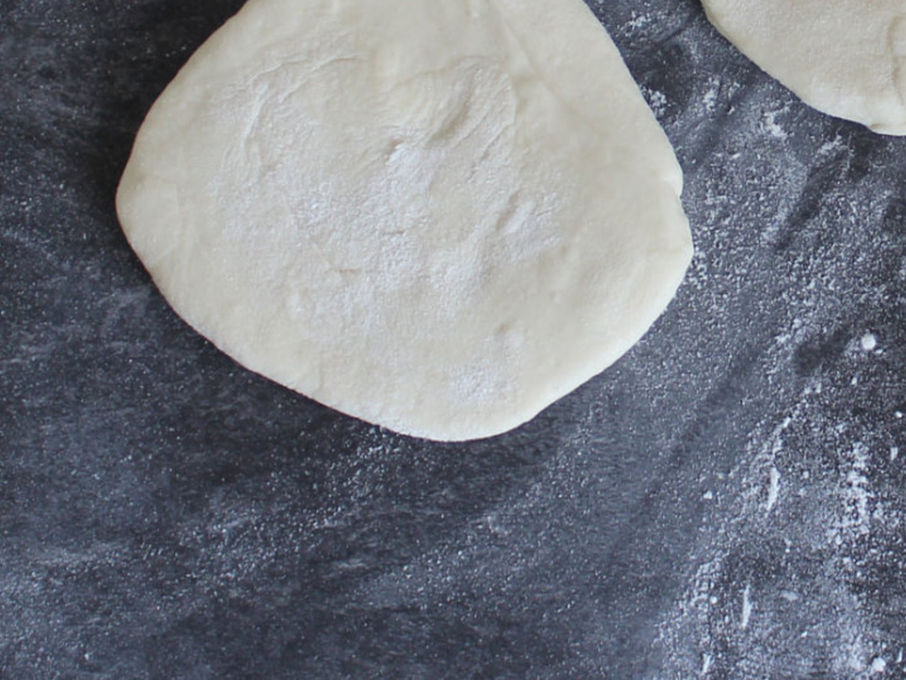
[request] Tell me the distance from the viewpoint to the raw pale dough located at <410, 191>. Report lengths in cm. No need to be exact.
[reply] 41
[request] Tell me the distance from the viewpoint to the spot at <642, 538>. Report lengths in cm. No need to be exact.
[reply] 42
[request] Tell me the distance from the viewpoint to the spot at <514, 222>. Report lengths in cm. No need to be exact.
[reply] 41
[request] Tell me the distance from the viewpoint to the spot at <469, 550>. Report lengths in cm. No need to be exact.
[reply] 42
